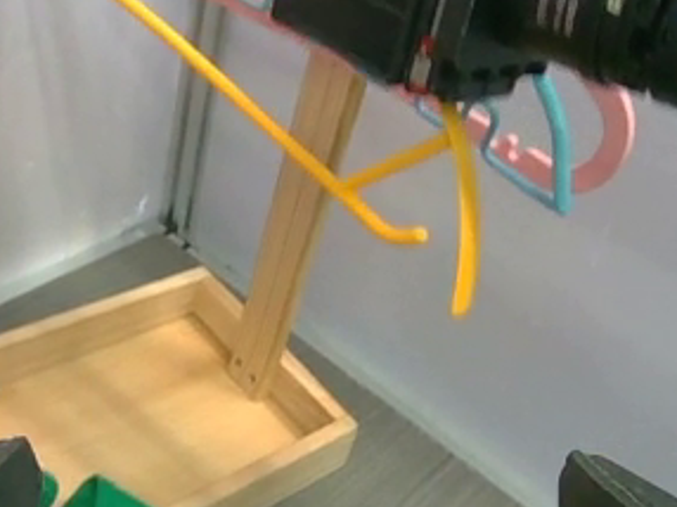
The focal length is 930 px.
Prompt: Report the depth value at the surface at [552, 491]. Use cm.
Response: 85.3 cm

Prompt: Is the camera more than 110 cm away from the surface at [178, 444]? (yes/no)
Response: no

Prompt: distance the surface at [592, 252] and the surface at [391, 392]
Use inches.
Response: 9.8 in

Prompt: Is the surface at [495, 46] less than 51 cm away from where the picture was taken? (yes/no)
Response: yes

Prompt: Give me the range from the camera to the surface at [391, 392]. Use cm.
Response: 91.3 cm

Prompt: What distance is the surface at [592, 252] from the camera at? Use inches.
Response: 30.6 in

